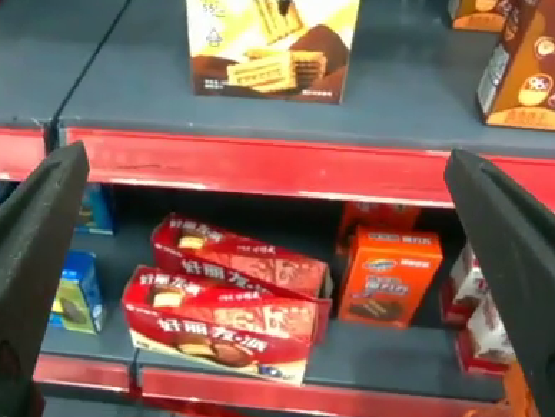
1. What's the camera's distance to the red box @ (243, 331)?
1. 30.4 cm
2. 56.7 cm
2
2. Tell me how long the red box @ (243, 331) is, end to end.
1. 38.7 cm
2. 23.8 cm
2
